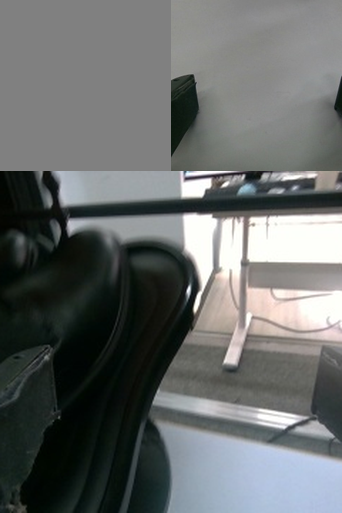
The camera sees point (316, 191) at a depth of 0.78 metres.
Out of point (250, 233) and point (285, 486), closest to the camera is point (285, 486).
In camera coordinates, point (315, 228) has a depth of 1.69 metres.
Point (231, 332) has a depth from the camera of 1.75 metres.
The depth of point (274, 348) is 1.60 metres.
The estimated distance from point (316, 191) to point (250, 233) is 0.70 metres.
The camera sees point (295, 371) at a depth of 1.44 metres.
